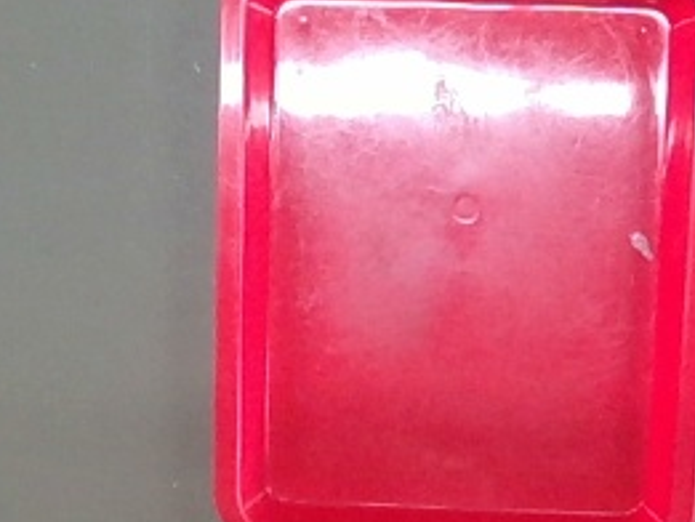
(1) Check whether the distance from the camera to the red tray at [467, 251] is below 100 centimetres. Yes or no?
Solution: Yes
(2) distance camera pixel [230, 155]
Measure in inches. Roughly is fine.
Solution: About 22 inches
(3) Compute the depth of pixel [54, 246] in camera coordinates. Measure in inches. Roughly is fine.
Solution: About 24 inches
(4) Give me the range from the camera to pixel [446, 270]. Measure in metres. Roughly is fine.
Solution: About 0.58 metres
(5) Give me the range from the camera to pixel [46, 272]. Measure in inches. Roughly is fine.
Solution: About 24 inches
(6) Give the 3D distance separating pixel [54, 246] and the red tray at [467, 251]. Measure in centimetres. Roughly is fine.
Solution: About 23 centimetres
